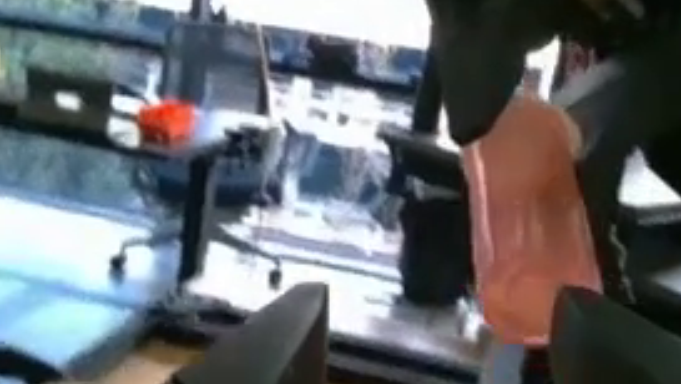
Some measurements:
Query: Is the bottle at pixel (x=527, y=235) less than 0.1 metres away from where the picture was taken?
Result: no
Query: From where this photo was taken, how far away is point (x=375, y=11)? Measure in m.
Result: 3.24 metres
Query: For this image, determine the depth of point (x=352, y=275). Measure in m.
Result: 3.39 metres
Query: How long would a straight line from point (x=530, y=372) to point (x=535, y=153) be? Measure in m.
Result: 0.54 metres
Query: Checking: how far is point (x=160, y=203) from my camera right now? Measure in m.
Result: 3.52 metres
